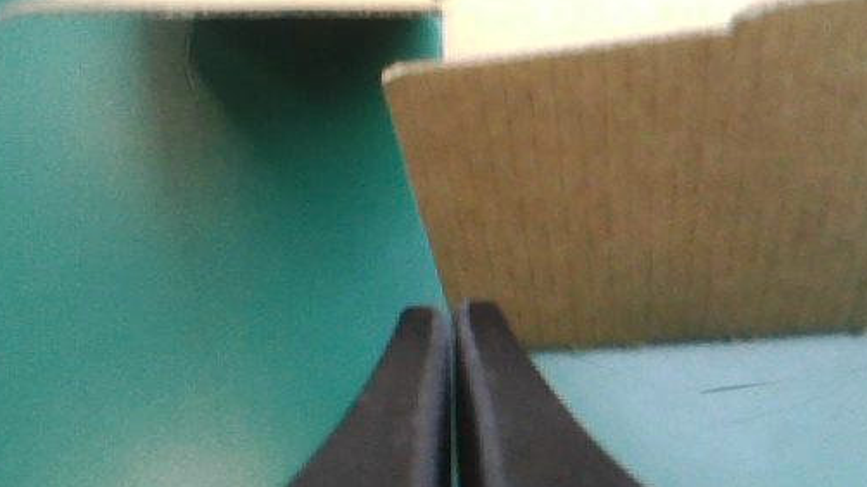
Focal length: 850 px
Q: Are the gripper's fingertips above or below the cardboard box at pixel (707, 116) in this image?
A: Below.
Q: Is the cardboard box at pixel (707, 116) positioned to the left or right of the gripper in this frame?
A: Right.
